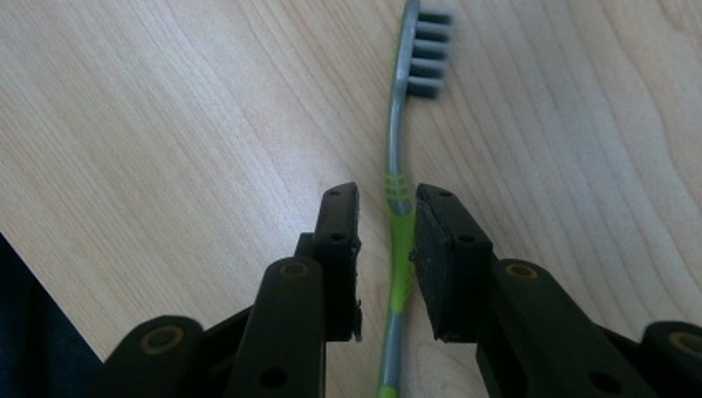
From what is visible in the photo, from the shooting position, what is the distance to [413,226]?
0.13 metres

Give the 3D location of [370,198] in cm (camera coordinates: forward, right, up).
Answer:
(13.5, 0.7, 0.0)

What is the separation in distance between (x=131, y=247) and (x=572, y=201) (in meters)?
0.17

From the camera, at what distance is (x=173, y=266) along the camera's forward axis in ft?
0.48

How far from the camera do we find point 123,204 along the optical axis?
5.58 inches

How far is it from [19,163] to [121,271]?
5.8cm

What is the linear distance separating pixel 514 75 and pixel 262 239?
0.11 metres

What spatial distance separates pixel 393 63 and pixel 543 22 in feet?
0.17

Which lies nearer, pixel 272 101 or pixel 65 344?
pixel 272 101

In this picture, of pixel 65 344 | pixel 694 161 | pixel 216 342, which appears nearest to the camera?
pixel 216 342

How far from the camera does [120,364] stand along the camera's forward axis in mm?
53

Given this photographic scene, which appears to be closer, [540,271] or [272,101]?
[540,271]

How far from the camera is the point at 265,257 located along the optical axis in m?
0.14

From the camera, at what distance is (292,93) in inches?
5.09

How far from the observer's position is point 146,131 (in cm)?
13.6

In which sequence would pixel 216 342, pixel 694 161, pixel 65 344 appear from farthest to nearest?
pixel 65 344, pixel 694 161, pixel 216 342

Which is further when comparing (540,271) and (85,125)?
(85,125)

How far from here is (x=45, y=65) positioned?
0.13 metres

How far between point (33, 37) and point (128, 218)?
7.4cm

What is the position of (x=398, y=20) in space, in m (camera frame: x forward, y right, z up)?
(0.122, 0.016, 0.061)

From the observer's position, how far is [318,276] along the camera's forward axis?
0.231 ft

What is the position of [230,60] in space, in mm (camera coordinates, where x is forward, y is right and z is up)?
(129, -43, 50)
